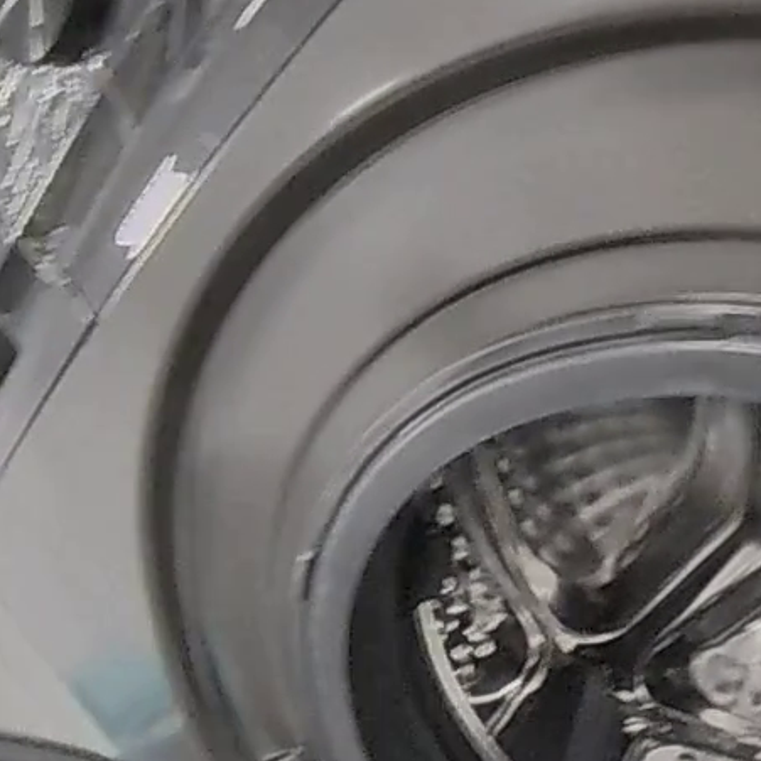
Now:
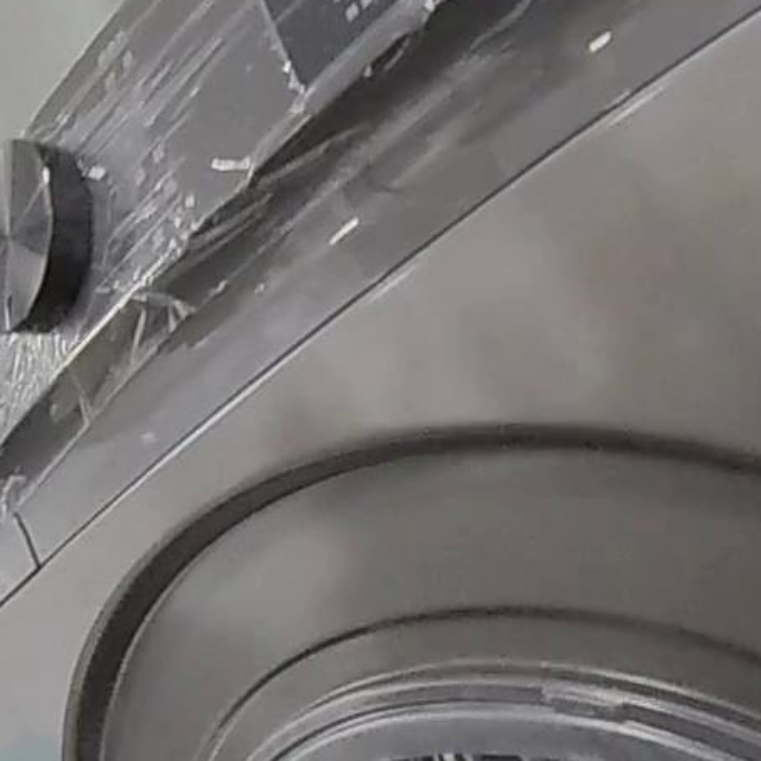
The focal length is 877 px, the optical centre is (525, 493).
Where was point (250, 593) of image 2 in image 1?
[322, 287]
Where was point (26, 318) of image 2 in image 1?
[56, 45]
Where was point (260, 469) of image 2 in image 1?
[321, 137]
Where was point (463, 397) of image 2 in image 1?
[522, 6]
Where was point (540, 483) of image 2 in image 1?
[611, 91]
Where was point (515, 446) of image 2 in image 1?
[581, 54]
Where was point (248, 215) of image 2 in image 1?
out of view
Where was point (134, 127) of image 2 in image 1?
out of view
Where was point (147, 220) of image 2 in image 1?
out of view
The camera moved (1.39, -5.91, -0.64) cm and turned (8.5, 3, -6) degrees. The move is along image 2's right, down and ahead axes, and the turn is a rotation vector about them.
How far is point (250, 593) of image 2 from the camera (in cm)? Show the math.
In image 1: (322, 287)
Lens distortion: too large to triangulate
Depth ≈ 26.3 cm
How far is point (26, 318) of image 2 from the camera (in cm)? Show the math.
In image 1: (56, 45)
Lens distortion: too large to triangulate
Depth ≈ 23.1 cm
